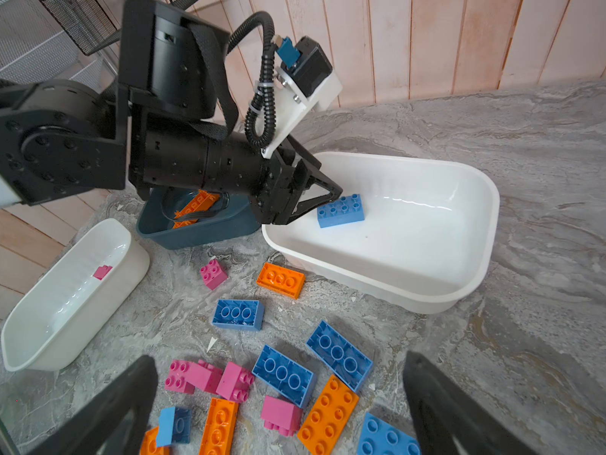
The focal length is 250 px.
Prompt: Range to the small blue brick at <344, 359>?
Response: 10.3 inches or so.

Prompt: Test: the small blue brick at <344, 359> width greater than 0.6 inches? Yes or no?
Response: yes

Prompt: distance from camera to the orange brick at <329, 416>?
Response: Close to 9.7 inches.

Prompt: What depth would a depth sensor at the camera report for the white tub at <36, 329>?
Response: Approximately 18.2 inches.

